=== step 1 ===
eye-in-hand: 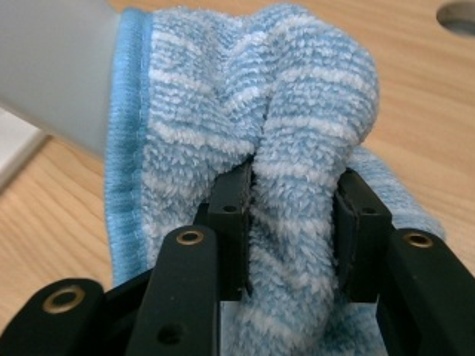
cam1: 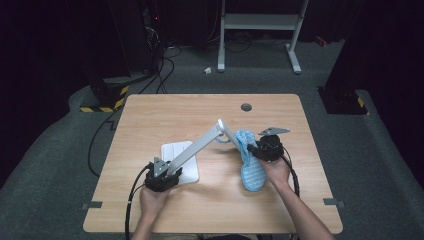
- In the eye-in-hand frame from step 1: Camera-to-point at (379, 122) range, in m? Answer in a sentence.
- The point at (379, 122) sits about 0.205 meters away.
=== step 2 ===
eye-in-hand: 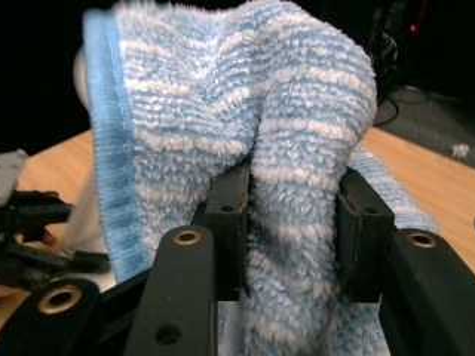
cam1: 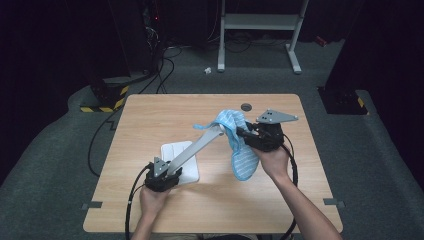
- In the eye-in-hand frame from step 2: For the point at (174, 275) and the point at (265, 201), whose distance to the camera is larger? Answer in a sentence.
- That would be the point at (265, 201).
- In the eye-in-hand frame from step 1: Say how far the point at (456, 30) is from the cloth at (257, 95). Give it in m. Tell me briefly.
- Around 0.238 meters.
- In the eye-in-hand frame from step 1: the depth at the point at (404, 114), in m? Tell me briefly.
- Maybe 0.204 meters.
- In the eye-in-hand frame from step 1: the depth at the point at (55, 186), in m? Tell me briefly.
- 0.218 meters or so.
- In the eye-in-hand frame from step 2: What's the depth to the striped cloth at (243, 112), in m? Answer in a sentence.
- The striped cloth at (243, 112) sits about 0.098 meters away.
